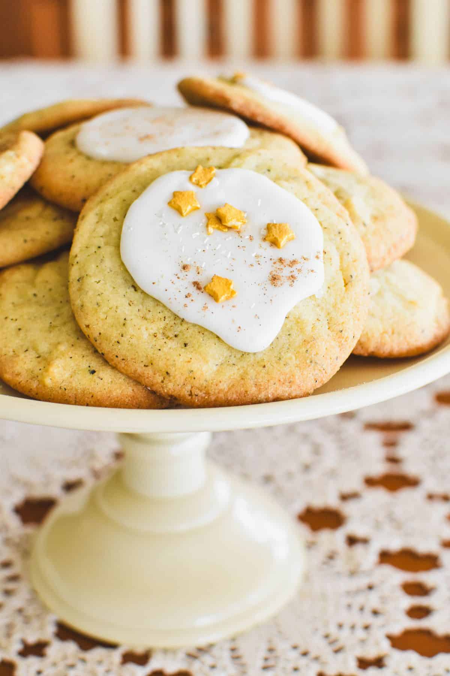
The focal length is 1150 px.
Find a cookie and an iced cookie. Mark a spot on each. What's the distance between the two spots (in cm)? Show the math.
Cookie: pixel (195, 344), depth: about 28.2 cm
Iced cookie: pixel (219, 278), depth: about 28.2 cm
Difference across the image: about 1.7 cm
Depth difference = 28.2 - 28.2 = 0.0 cm
Total distance = sqrt(difference across the image^2 + depth difference^2) = sqrt(1.7^2 + 0.0^2) = 1.7 cm
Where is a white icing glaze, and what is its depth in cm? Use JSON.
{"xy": [224, 254], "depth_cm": 28.8}
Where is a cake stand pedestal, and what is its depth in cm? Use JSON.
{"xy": [167, 550], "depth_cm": 36.9}
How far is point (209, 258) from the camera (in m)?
0.288
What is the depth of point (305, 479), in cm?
40.9
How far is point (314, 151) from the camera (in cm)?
33.6
